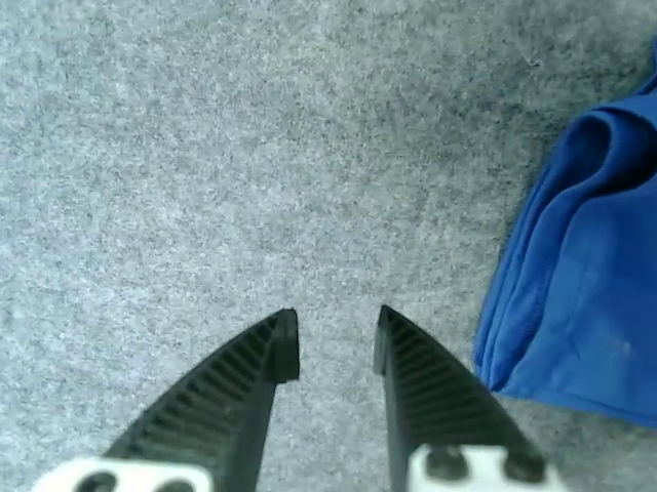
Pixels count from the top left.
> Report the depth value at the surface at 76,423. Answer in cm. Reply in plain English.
From the viewpoint of this photo, the surface at 76,423 is 22.4 centimeters away.
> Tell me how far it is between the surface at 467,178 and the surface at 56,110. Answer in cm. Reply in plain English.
The surface at 56,110 lies at a distance from the surface at 467,178 of about 16.4 centimeters.
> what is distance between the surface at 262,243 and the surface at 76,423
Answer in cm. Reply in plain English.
A straight line from the surface at 262,243 to the surface at 76,423 would be 13.0 centimeters long.
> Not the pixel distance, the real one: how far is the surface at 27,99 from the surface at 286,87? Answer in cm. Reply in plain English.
The 3D distance between the surface at 27,99 and the surface at 286,87 comes to 10.1 centimeters.
